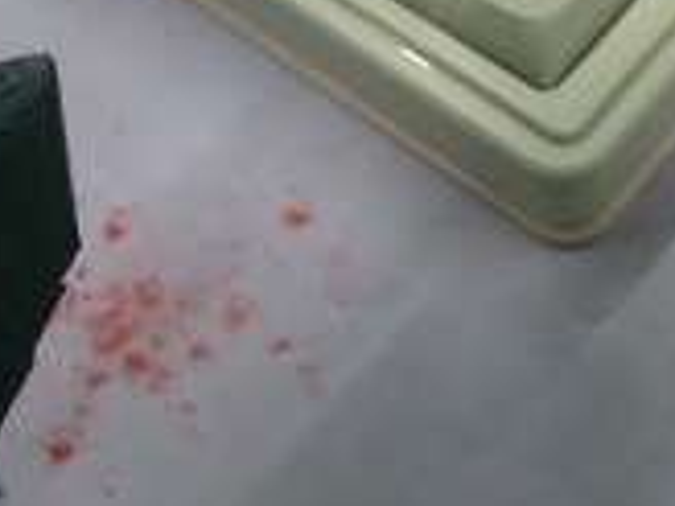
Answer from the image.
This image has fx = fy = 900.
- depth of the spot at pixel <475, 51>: 119 mm.
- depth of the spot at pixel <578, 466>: 118 mm.
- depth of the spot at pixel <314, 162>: 146 mm.
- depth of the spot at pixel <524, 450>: 120 mm.
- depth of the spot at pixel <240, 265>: 142 mm.
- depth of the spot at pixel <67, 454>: 138 mm.
